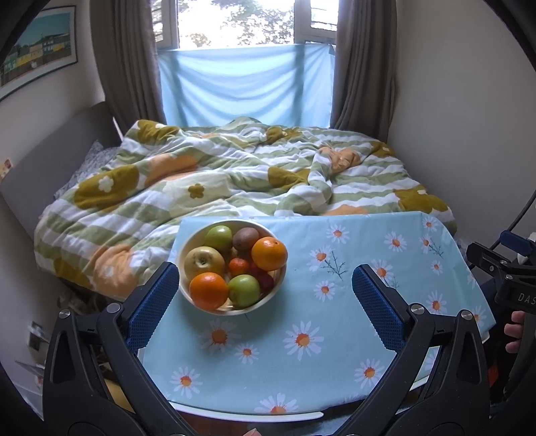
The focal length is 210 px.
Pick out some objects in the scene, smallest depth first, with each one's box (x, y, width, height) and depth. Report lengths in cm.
1. orange fruit: [189, 272, 39, 39]; 26.6 cm
2. green apple: [228, 274, 33, 34]; 28.9 cm
3. green apple: [184, 246, 41, 34]; 31.4 cm
4. orange fruit: [251, 237, 37, 34]; 31.7 cm
5. orange fruit: [228, 257, 22, 20]; 33.9 cm
6. brown kiwi: [232, 227, 28, 25]; 36.1 cm
7. green apple: [204, 225, 29, 27]; 36.6 cm
8. striped green duvet: [35, 117, 420, 182]; 62.0 cm
9. brown curtain: [331, 0, 66, 142]; 119.4 cm

